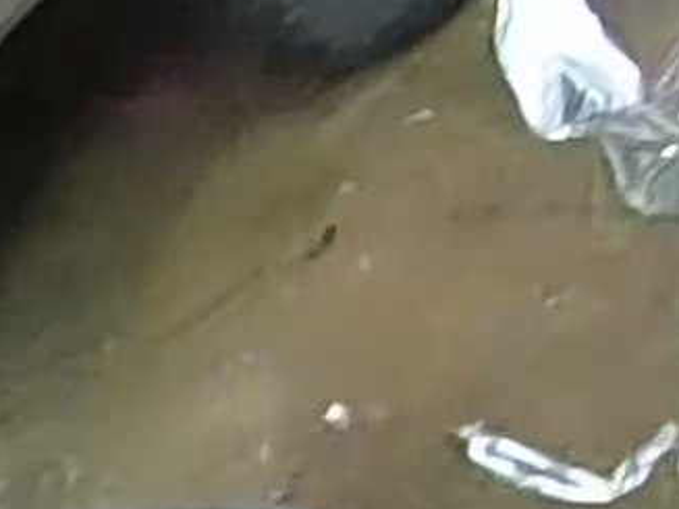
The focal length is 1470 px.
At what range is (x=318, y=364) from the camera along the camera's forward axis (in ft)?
3.402

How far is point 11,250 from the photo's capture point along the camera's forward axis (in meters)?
1.054

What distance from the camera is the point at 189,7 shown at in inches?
43.47

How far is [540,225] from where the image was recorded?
1095 mm

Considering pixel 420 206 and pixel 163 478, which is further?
pixel 420 206

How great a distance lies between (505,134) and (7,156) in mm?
372

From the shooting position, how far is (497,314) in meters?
1.057

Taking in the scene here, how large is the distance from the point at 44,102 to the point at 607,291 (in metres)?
0.427

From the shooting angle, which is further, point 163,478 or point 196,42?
point 196,42

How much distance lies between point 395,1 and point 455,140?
4.94 inches

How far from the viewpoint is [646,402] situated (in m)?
0.991

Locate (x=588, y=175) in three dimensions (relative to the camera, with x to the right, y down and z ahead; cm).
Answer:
(19.0, -6.0, 110.9)

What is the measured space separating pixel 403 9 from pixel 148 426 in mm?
360

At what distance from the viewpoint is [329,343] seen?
1045mm

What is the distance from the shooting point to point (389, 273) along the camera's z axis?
3.531 feet

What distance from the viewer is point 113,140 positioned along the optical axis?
1.086 m

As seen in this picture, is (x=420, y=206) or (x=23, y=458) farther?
(x=420, y=206)

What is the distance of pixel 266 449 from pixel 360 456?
0.205 ft

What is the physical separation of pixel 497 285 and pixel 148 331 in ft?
0.821

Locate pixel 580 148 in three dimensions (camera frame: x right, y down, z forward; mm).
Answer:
(186, -82, 1122)

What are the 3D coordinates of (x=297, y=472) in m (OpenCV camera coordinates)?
(-0.027, 0.146, 0.998)
